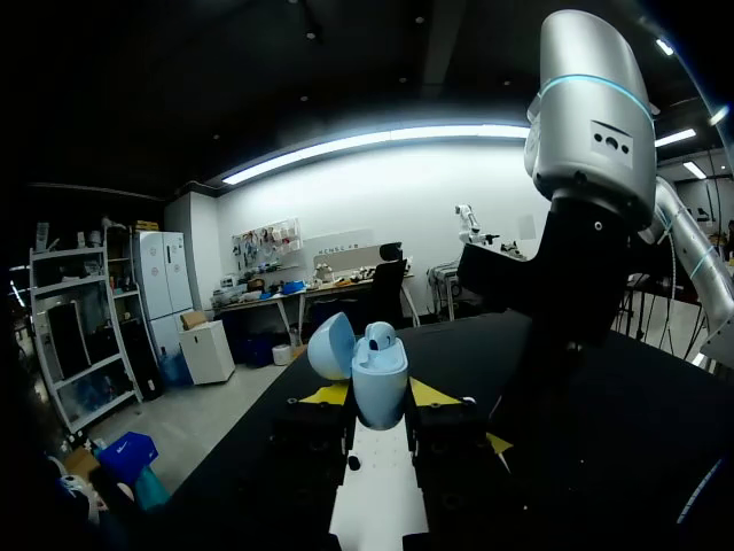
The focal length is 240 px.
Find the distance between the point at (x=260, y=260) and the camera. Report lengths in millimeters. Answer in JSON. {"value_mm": 3136}
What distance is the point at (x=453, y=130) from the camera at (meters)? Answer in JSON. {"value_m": 2.411}
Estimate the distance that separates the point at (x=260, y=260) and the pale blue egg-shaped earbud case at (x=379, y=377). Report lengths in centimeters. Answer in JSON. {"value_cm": 354.2}
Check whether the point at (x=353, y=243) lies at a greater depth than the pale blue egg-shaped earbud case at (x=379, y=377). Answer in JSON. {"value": true}
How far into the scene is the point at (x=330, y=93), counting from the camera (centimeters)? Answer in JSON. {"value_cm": 222.2}
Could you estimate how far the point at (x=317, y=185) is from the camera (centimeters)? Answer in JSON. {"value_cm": 305.0}
